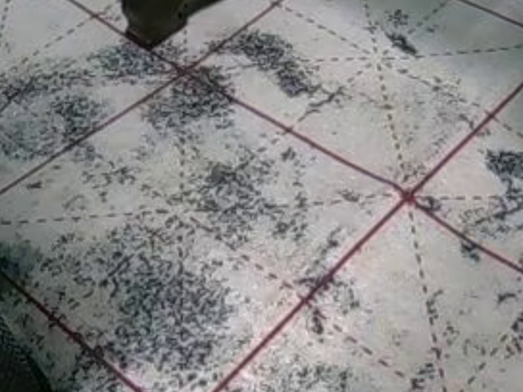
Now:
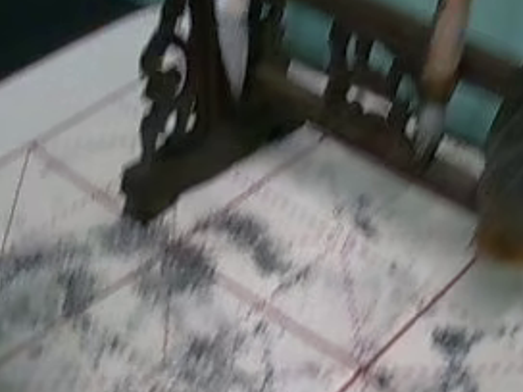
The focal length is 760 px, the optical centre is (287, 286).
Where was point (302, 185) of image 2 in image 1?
[330, 0]
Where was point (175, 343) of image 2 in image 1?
[193, 172]
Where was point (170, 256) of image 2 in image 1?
[181, 81]
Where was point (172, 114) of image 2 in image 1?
out of view
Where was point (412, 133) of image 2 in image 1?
out of view
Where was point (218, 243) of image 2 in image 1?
[235, 65]
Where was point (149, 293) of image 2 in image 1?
[159, 120]
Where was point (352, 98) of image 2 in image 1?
out of view
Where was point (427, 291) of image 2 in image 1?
[478, 111]
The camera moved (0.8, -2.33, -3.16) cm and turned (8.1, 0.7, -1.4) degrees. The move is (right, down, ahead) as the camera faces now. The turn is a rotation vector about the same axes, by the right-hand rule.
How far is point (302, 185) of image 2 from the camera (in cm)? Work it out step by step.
Same point in image 1: (330, 0)
Lens distortion: small
Without the rotation = (330, 0) rotated by (-8.1, -0.7, 1.4) degrees = (325, 118)
Parallax in y = 118 − 185 = -67 px
Pixels from centre = 118 − 286 = -168 px
Depth = (focal length × move down − pixels from centre × move ahead) / parallax = (760 × (-2.33) − (-168) × (-3.16)) / (-67) = (-1770.8 − 530.88) / (-67) = -2301.68 / (-67) = 34.4 cm
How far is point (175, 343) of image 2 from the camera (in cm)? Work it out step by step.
Same point in image 1: (193, 172)
Lens distortion: small
Without the rotation = (193, 172) rotated by (-8.1, -0.7, 1.4) degrees = (186, 278)
Parallax in y = 278 − 343 = -65 px
Pixels from centre = 278 − 286 = -8 px
Depth = (focal length × move down − pixels from centre × move ahead) / parallax = (760 × (-2.33) − (-8) × (-3.16)) / (-65) = (-1770.8 − 25.28) / (-65) = -1796.08 / (-65) = 27.6 cm
